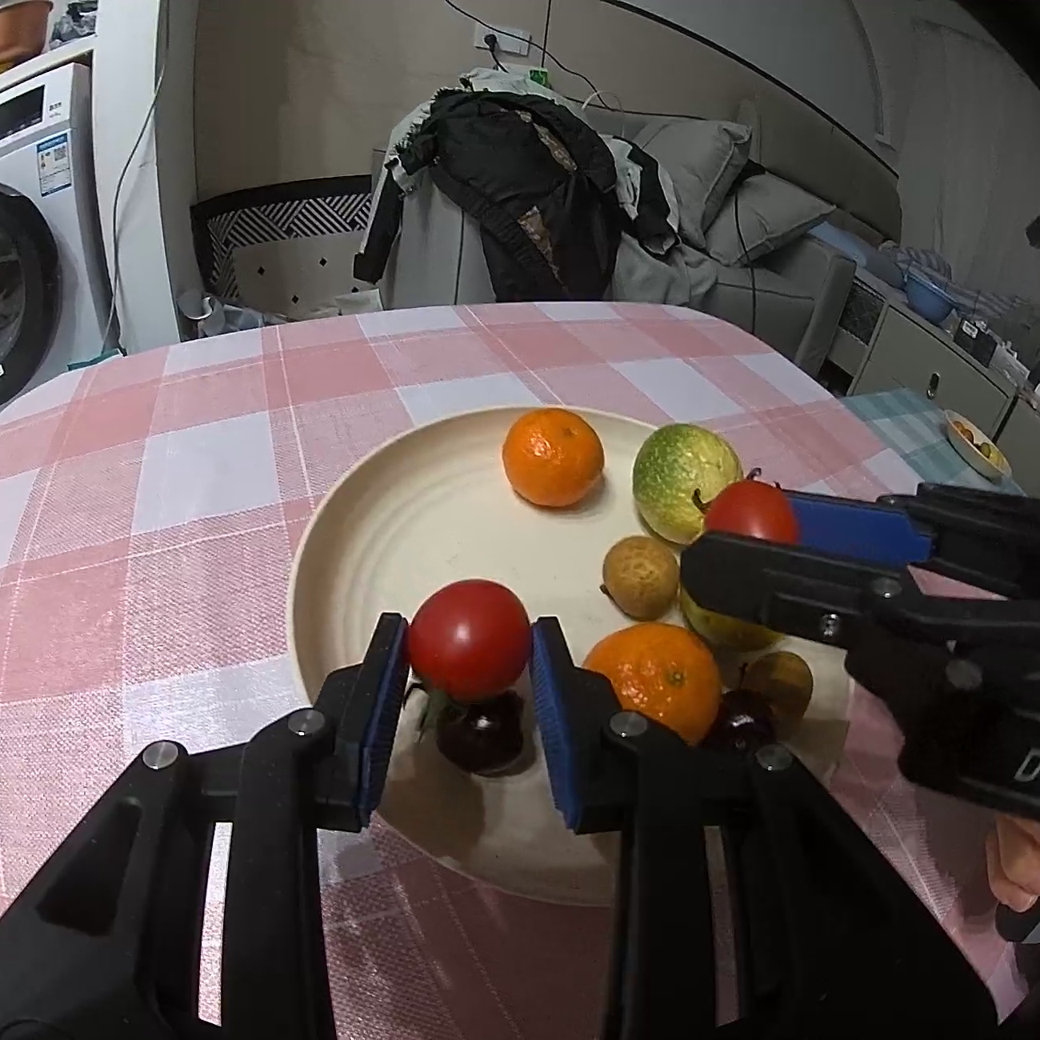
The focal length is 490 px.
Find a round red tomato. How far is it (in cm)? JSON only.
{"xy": [470, 637], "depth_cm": 10.6}
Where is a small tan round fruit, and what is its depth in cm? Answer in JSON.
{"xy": [642, 565], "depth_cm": 15.7}
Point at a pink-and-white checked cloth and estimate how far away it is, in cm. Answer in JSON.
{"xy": [164, 521], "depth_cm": 18.7}
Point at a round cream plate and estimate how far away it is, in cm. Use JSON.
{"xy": [404, 529], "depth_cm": 18.8}
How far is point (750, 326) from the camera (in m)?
1.089
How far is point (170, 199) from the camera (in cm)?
73.3
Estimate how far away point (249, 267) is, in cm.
123.1
